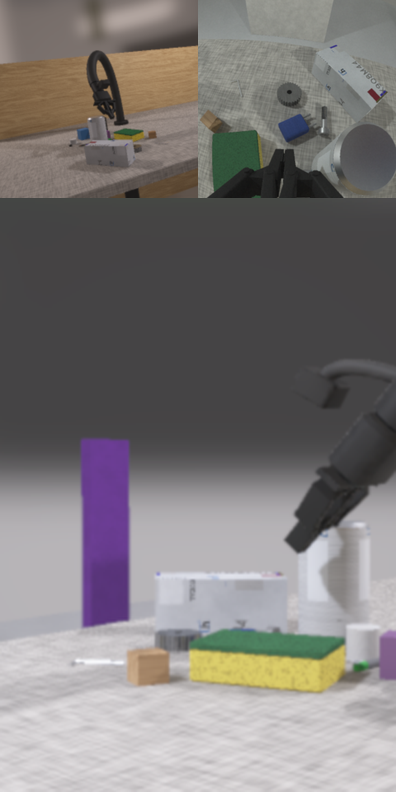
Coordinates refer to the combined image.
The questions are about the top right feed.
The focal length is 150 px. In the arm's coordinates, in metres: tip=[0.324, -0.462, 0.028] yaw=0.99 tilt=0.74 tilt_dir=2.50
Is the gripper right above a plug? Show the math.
Plug: at (295, 127)
Where the gripper would land if lowered vertically: (286, 166)
Offset right in the image ~ 0.012 m
Offset up in the image ~ 0.058 m
Image right, in the arm's axes = (cos(yaw), sin(yaw)) = (cos(0.99), sin(0.99)) = (0.549, 0.836)
Image up, in the arm's axes = (-sin(yaw), cos(yaw)) = (-0.836, 0.549)
Move = offset right * image right + offset up * image up = 0.012 * (0.549, 0.836) + 0.058 * (-0.836, 0.549) = (-0.042, 0.042) m
New position = tip + move = (0.324, -0.462) + (-0.042, 0.042) = (0.282, -0.420) m
Distance to move = sqrt((-0.042)**2 + 0.042**2) = 0.059 m
Lined up (within 0.02 m)? 0.059 >= 0.02, so no
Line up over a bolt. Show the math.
Bolt: at (324, 123)
Where the gripper would land if lowered vertically: (286, 166)
Offset right in the image ~ 0.060 m
Offset up in the image ~ 0.068 m
Image right, in the arm's axes = (cos(yaw), sin(yaw)) = (cos(0.99), sin(0.99)) = (0.549, 0.836)
Image up, in the arm's axes = (-sin(yaw), cos(yaw)) = (-0.836, 0.549)
Move = offset right * image right + offset up * image up = 0.060 * (0.549, 0.836) + 0.068 * (-0.836, 0.549) = (-0.024, 0.087) m
New position = tip + move = (0.324, -0.462) + (-0.024, 0.087) = (0.300, -0.375) m
Distance to move = sqrt((-0.024)**2 + 0.087**2) = 0.090 m
Lined up to begin with (within 0.02 m)? 0.090 >= 0.02, so no
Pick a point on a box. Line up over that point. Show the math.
Box: at (347, 81)
Where the gripper would land if lowered vertically: (286, 166)
Offset right in the image ~ 0.094 m
Offset up in the image ~ 0.121 m
Image right, in the arm's axes = (cos(yaw), sin(yaw)) = (cos(0.99), sin(0.99)) = (0.549, 0.836)
Image up, in the arm's axes = (-sin(yaw), cos(yaw)) = (-0.836, 0.549)
Move = offset right * image right + offset up * image up = 0.094 * (0.549, 0.836) + 0.121 * (-0.836, 0.549) = (-0.050, 0.145) m
New position = tip + move = (0.324, -0.462) + (-0.050, 0.145) = (0.274, -0.317) m
Distance to move = sqrt((-0.050)**2 + 0.145**2) = 0.153 m
Lined up to begin with (within 0.02 m)? 0.153 >= 0.02, so no
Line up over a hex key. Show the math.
Hex key: at (239, 86)
Where the gripper would land if lowered vertically: (286, 166)
Offset right in the image ~ -0.099 m
Offset up in the image ~ 0.142 m
Image right, in the arm's axes = (cos(yaw), sin(yaw)) = (cos(0.99), sin(0.99)) = (0.549, 0.836)
Image up, in the arm's axes = (-sin(yaw), cos(yaw)) = (-0.836, 0.549)
Move = offset right * image right + offset up * image up = -0.099 * (0.549, 0.836) + 0.142 * (-0.836, 0.549) = (-0.173, -0.005) m
New position = tip + move = (0.324, -0.462) + (-0.173, -0.005) = (0.151, -0.467) m
Distance to move = sqrt((-0.173)**2 + (-0.005)**2) = 0.173 m
Lined up to begin with (within 0.02 m)? 0.173 >= 0.02, so no
